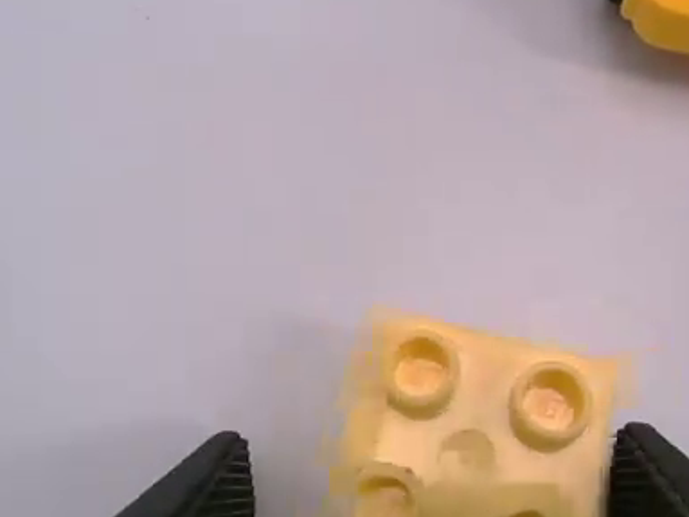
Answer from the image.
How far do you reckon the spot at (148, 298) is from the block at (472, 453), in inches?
2.4 inches
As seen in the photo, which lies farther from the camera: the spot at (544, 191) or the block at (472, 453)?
The spot at (544, 191)
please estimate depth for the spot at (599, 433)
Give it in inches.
3.3 inches
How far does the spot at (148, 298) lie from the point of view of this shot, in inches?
4.7 inches
